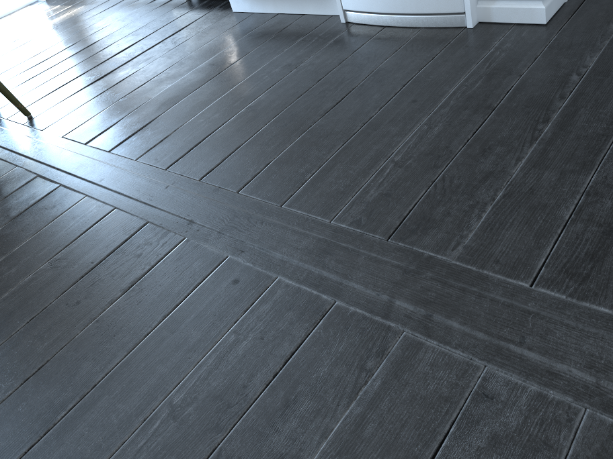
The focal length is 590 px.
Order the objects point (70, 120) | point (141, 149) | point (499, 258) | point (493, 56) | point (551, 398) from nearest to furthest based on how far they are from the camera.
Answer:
point (551, 398), point (499, 258), point (493, 56), point (141, 149), point (70, 120)

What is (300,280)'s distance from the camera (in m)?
1.40

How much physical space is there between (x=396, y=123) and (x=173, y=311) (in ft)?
2.86

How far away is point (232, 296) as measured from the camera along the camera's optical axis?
1.42m

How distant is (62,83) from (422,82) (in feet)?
6.11

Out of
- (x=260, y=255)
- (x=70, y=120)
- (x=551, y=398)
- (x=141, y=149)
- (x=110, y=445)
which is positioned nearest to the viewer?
(x=551, y=398)

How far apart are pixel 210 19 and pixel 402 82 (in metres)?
1.50

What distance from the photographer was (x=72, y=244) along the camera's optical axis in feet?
5.76

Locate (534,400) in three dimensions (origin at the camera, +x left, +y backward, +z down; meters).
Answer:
(-0.38, -1.04, 0.28)

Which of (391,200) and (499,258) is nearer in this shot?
(499,258)

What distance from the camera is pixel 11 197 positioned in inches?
81.9

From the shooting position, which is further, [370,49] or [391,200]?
[370,49]

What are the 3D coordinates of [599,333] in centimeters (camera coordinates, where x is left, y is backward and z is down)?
(-52, -110, 18)

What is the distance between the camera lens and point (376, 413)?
110 cm

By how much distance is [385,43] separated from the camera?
2.26m

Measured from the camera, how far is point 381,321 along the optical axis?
4.10 feet

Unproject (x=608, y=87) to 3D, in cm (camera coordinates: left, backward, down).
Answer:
(-86, -166, -40)

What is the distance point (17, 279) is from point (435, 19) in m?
1.72

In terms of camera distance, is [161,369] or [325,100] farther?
[325,100]

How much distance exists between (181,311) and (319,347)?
1.22ft

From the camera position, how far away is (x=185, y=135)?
2.10 metres

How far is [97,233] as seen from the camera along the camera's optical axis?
69.5 inches

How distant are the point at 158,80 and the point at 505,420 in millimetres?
2076
